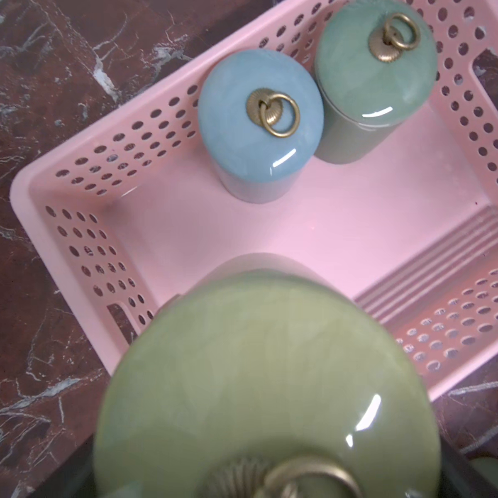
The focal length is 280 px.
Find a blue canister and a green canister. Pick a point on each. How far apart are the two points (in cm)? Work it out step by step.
Blue canister: at (261, 108), depth ≈ 16.2 cm
Green canister: at (375, 68), depth ≈ 17.1 cm
Difference across the image ≈ 7.5 cm
Depth difference = 17.1 − 16.2 = 0.9 cm
Total distance = √(difference across the image² + depth difference²) = √(7.5² + 0.9²) = 7.6 cm
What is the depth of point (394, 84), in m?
0.173
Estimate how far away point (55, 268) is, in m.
0.173
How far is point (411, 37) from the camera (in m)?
0.172
